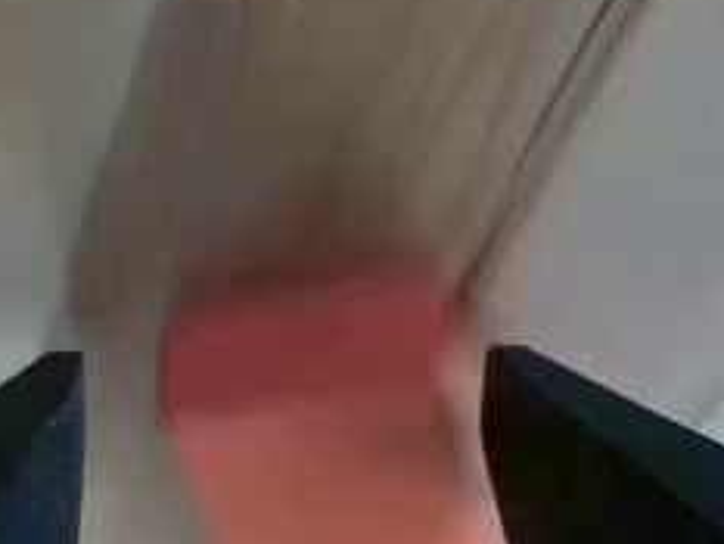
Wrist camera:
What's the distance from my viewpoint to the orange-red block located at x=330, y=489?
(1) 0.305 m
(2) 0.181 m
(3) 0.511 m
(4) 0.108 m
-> 4
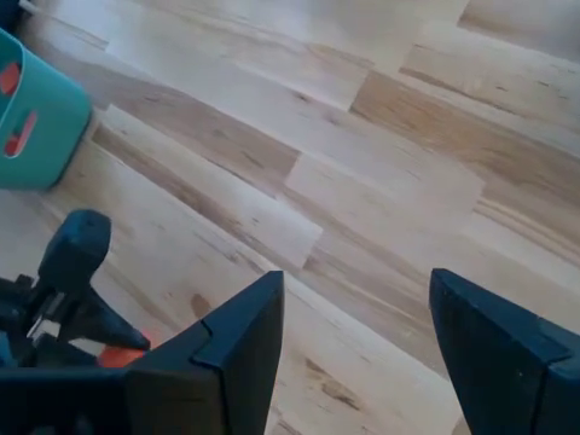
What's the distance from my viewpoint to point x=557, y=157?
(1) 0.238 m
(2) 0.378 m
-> 1
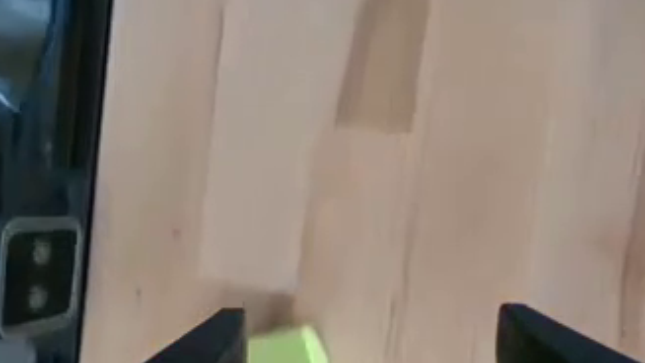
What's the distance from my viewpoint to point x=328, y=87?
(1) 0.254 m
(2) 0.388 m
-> 1
